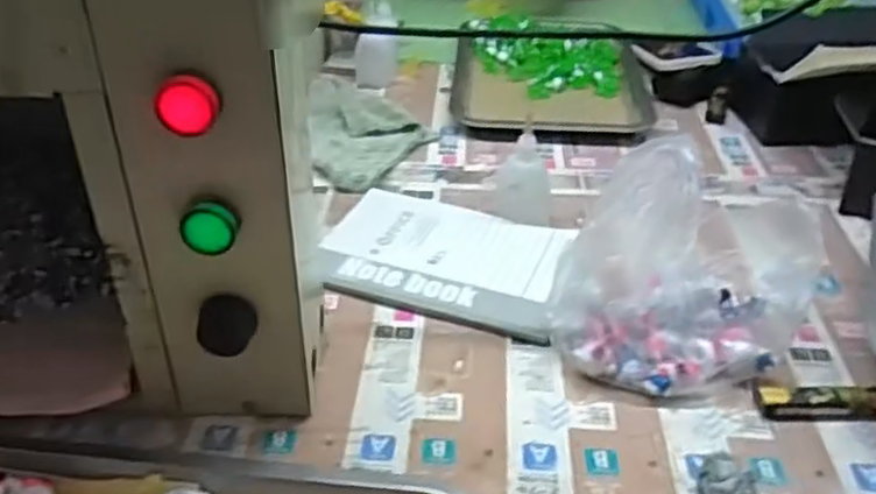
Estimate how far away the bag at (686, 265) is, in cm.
54.3
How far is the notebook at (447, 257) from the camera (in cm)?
63.2
